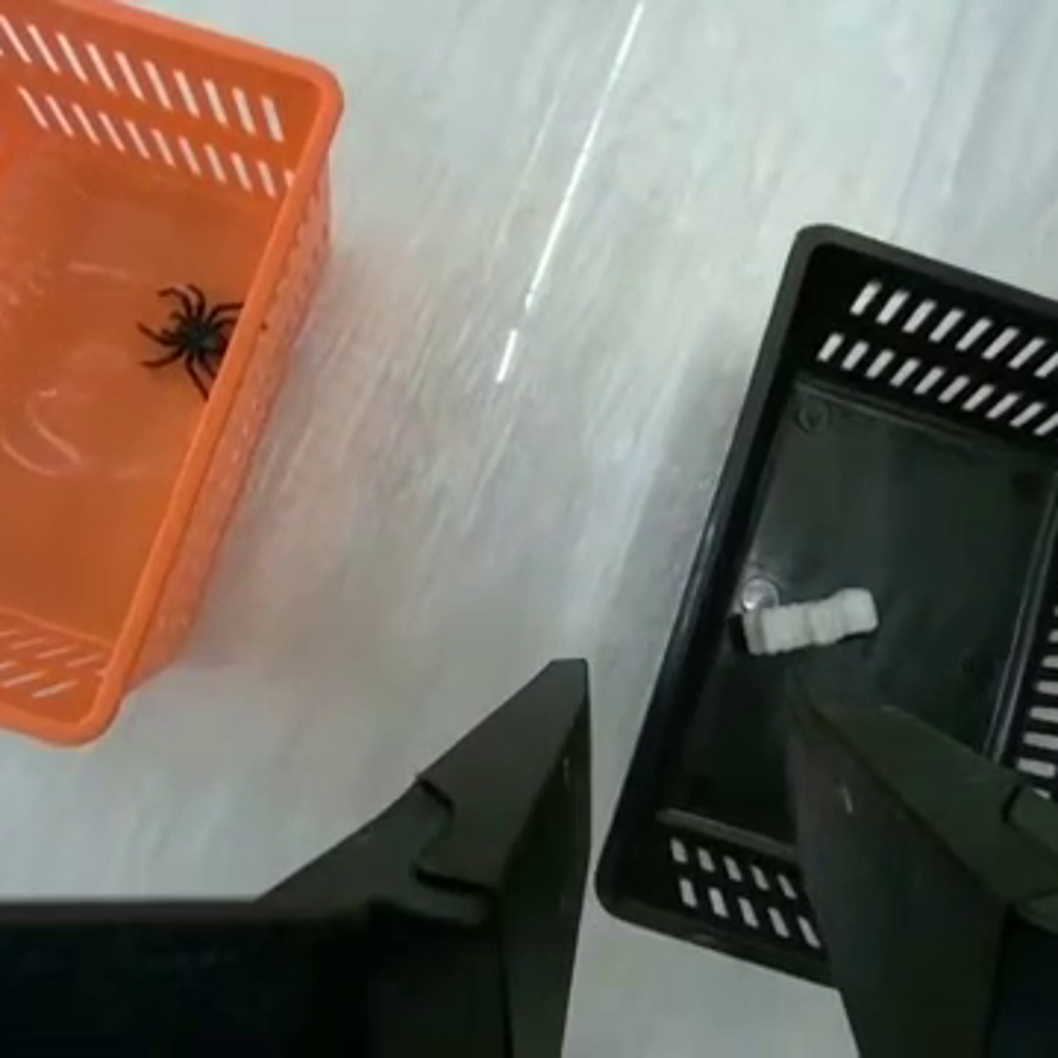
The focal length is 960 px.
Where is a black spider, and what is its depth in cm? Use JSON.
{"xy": [192, 327], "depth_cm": 24.5}
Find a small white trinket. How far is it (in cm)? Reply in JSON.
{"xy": [803, 621], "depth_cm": 23.1}
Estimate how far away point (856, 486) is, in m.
0.25
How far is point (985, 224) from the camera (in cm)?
27.0
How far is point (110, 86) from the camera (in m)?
0.22
